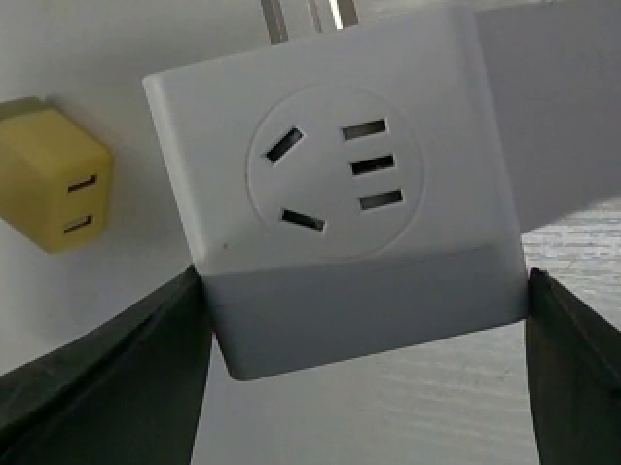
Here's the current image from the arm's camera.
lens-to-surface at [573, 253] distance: 174 millimeters
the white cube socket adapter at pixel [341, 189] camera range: 127 millimeters
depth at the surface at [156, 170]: 264 millimeters
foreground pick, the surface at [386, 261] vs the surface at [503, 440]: The surface at [386, 261]
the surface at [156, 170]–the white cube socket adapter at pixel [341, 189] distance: 149 millimeters
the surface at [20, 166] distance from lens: 270 millimeters
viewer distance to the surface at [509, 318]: 132 millimeters
